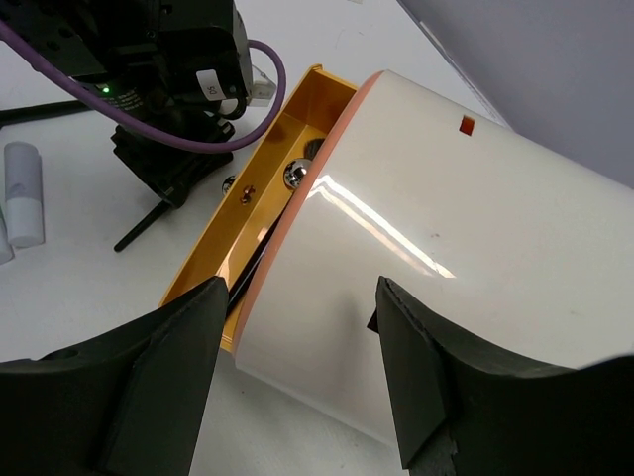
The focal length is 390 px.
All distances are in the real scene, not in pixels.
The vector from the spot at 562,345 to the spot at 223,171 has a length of 388 mm.
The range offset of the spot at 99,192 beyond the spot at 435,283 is 268 mm.
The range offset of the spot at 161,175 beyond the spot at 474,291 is 173 mm.
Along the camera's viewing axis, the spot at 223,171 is 462 mm out.
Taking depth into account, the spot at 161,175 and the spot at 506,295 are 297 mm apart.
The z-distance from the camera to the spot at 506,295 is 176 mm.
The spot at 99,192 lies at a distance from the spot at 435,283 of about 413 mm.
